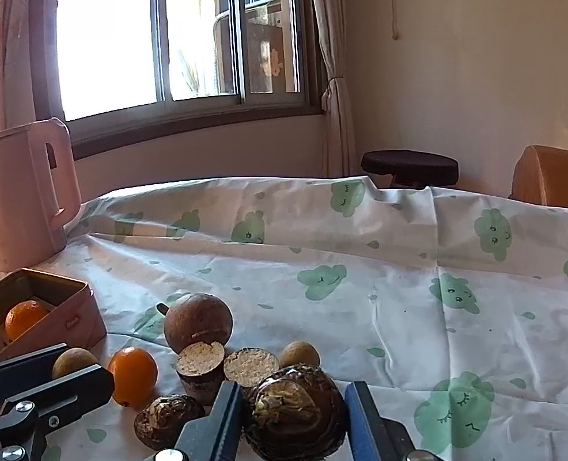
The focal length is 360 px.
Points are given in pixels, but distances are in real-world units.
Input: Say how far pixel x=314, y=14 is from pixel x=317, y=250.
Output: Just about 230.2 cm.
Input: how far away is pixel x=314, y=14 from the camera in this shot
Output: Roughly 210.1 cm from the viewpoint.
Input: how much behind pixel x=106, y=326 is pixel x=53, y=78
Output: 72.3 cm.
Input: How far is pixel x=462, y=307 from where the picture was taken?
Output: About 26.8 cm.
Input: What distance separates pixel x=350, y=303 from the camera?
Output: About 28.9 cm.
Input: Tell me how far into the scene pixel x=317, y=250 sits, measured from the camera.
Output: 38.6 cm from the camera.
